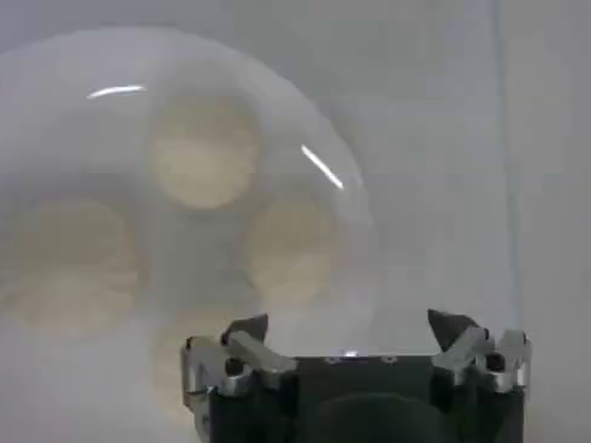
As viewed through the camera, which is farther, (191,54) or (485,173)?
(485,173)

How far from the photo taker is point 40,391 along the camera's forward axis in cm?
24.9

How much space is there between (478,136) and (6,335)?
1.489 ft

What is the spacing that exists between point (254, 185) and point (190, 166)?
0.05m

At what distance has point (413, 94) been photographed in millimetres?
398

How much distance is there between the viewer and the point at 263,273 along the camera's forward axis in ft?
1.02

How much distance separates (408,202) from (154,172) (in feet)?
0.77

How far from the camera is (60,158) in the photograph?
263 mm

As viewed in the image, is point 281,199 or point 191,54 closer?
point 191,54

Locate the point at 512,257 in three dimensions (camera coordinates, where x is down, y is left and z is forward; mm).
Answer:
(42, -257, 442)

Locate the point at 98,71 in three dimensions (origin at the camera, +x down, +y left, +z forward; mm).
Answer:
(-97, 128, 267)

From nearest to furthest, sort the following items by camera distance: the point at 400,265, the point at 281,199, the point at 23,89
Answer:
the point at 23,89 → the point at 281,199 → the point at 400,265

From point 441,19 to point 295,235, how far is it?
30.2 cm

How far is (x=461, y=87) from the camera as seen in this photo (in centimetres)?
42.7

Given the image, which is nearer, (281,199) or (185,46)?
(185,46)

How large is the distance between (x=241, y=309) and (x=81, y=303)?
105mm

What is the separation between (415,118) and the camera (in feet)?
1.30

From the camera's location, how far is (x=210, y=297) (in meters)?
0.29

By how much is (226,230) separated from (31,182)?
12.4 cm

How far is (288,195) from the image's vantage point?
12.71 inches

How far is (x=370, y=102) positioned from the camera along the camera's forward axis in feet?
1.23

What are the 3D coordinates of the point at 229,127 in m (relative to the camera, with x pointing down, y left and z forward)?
(-0.072, 0.050, 0.307)

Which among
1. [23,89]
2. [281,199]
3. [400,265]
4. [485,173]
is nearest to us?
[23,89]
